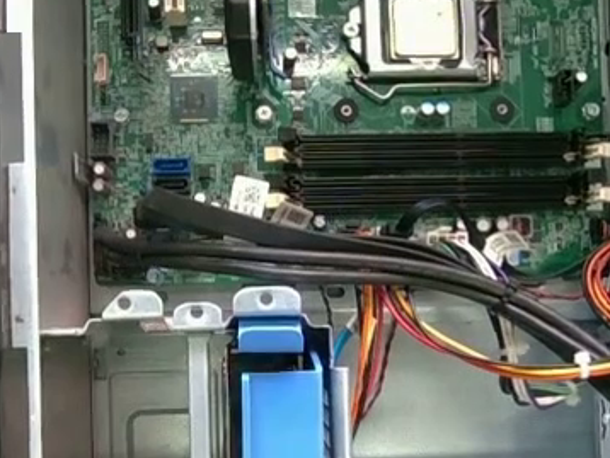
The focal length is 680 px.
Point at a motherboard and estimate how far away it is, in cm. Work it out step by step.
Pixel: (316, 62)
Edge pixels: (89, 84), (602, 84)
Size in the image = 602 - 89 = 513 px
Physical size ~ 24.4 cm
Depth = focal length * physical size / size in the image = 680 * 24.4 / 513 = 32.3 cm
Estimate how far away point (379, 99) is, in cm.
31.5
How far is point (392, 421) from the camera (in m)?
0.331
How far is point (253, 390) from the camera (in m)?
0.172
